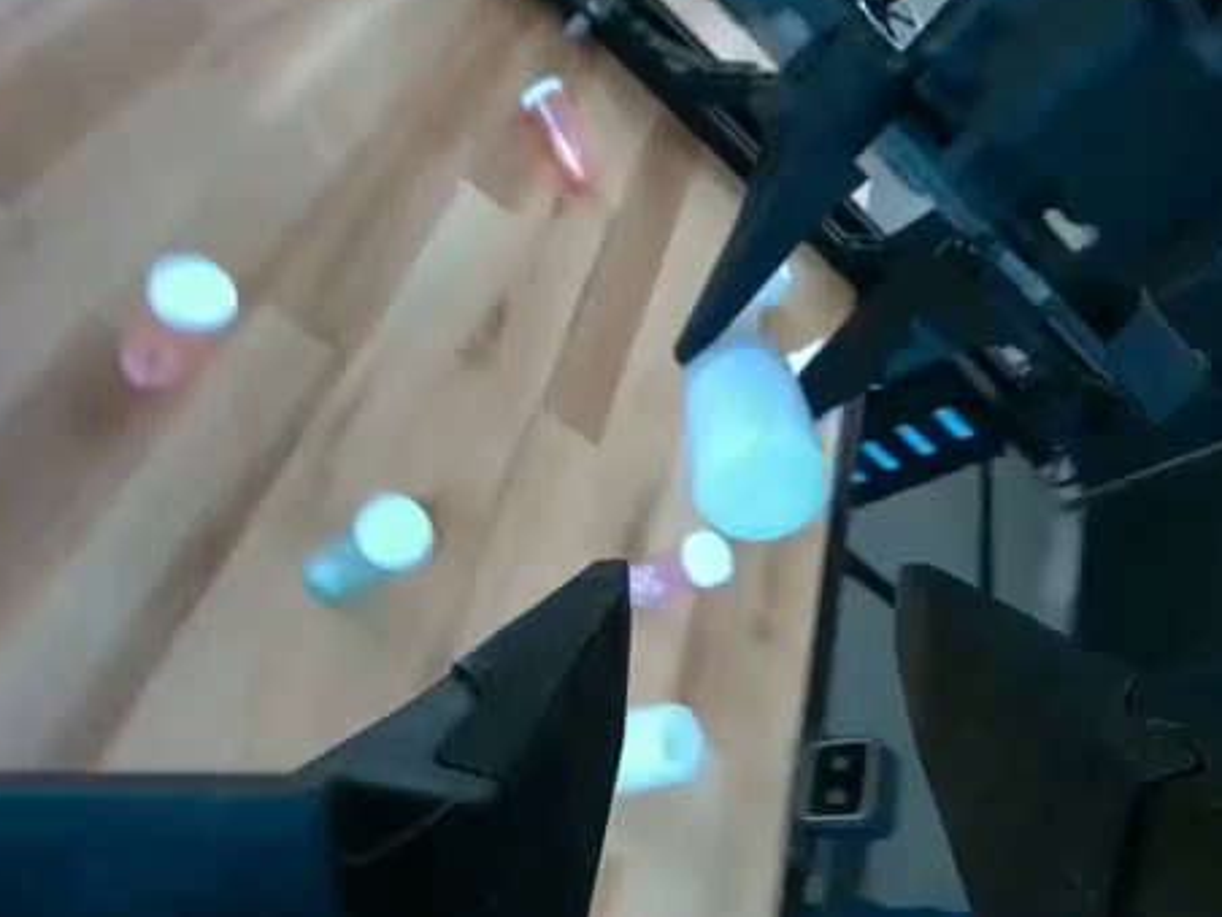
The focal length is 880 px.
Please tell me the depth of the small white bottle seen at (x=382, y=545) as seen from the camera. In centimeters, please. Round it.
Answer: 31 centimeters
